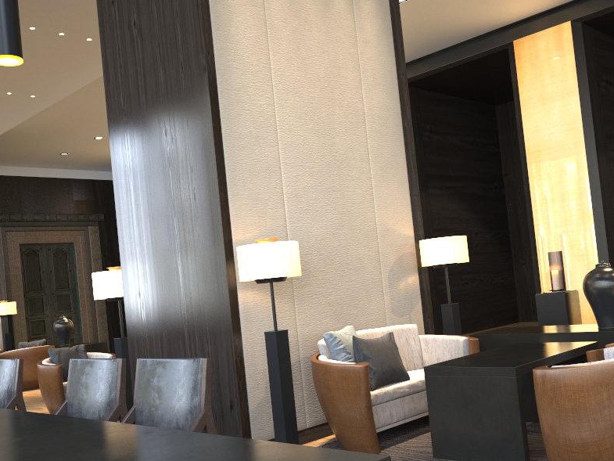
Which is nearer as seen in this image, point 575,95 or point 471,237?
point 575,95

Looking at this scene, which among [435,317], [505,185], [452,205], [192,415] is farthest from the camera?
[505,185]

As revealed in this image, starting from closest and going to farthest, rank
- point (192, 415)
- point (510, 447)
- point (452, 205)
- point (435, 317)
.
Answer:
1. point (192, 415)
2. point (510, 447)
3. point (435, 317)
4. point (452, 205)

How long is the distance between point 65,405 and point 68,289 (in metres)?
13.9

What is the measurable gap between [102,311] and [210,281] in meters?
12.9

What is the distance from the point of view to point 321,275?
4.91 metres

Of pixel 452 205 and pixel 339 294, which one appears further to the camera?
pixel 452 205

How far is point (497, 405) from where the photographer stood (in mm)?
3561

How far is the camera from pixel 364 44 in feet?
18.4

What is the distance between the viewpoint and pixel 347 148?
5.29 m

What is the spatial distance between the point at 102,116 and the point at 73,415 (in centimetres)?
1002

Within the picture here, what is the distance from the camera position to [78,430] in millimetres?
1911

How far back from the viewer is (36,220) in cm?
1567

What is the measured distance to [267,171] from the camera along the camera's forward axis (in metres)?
4.69

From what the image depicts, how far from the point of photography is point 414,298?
5639mm

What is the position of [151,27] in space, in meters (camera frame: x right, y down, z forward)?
(-1.07, -1.39, 4.85)

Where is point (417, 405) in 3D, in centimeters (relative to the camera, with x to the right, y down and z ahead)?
(73, 115, 450)

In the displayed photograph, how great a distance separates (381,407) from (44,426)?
258 centimetres

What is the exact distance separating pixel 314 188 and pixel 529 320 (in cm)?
895

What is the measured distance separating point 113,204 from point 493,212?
9352 millimetres

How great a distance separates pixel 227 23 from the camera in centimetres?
461

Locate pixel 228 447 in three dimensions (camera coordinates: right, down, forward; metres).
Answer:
(-0.17, 0.47, 1.50)
